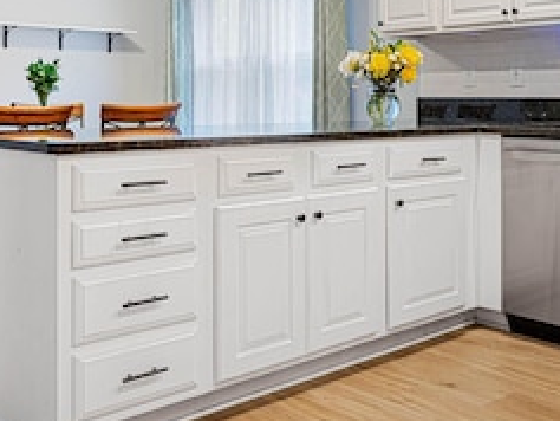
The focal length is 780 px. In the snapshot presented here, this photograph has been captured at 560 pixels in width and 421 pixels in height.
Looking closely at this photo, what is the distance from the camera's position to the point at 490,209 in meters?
3.40

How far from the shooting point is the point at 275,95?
5.53 meters

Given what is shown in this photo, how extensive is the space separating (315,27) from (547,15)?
1.88 metres

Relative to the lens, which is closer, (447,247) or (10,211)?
(10,211)

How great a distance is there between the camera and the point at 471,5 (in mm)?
3641

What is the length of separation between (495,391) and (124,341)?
127 cm

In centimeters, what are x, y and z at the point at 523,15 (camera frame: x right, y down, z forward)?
(112, -89, 342)

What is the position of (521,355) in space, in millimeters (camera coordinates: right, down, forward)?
(965, 576, 3106)

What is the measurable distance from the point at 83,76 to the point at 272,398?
452 centimetres

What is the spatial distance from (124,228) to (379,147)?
1.10 m

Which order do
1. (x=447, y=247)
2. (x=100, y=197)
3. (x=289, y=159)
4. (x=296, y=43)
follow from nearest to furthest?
(x=100, y=197) → (x=289, y=159) → (x=447, y=247) → (x=296, y=43)

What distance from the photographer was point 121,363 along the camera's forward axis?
2453mm

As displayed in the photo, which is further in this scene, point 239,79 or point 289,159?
point 239,79

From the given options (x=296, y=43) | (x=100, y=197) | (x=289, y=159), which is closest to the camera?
(x=100, y=197)

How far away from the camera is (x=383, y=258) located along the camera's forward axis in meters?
3.12

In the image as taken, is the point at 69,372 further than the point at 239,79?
No

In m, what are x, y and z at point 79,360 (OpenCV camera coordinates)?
(-0.54, 0.41, 2.37)

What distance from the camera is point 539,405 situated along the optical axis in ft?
8.57

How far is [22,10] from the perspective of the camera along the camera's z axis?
6249 millimetres

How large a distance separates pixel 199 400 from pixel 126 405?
298 millimetres

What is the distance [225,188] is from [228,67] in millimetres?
3538

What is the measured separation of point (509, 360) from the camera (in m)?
3.07

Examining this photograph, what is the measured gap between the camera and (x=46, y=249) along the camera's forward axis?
2339mm
